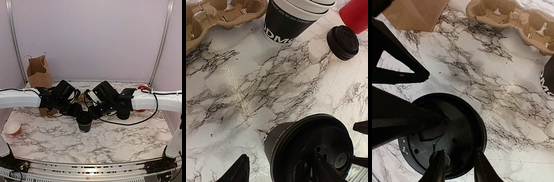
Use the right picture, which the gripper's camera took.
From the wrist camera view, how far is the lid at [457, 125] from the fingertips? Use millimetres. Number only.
27
